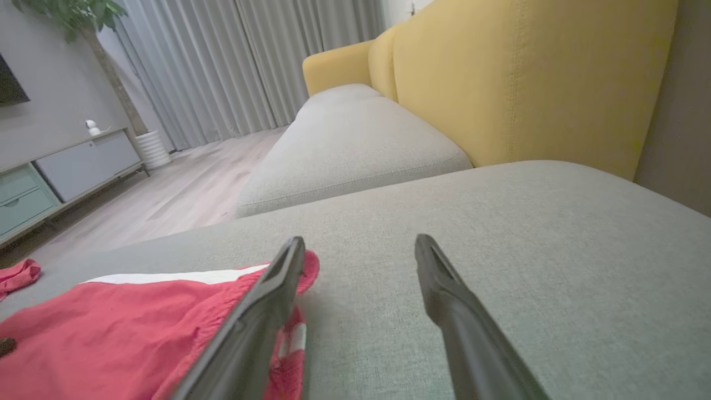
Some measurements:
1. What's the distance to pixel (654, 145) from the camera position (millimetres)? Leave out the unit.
509
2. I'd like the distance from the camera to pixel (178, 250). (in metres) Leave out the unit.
0.371
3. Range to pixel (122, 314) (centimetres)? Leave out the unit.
23.4
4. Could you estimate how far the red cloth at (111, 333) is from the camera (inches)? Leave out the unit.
8.6
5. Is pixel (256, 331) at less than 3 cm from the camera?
no
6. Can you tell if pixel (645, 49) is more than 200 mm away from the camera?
yes
